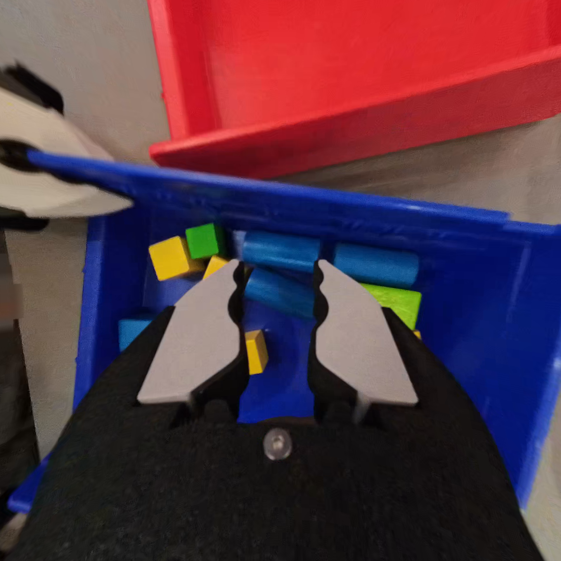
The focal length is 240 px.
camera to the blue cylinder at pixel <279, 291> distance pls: about 18.5 cm
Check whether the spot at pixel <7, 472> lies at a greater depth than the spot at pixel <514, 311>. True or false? true
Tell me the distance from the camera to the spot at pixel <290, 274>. about 21.2 cm
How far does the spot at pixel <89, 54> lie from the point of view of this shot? about 22.5 cm
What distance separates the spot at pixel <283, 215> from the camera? about 14.7 cm
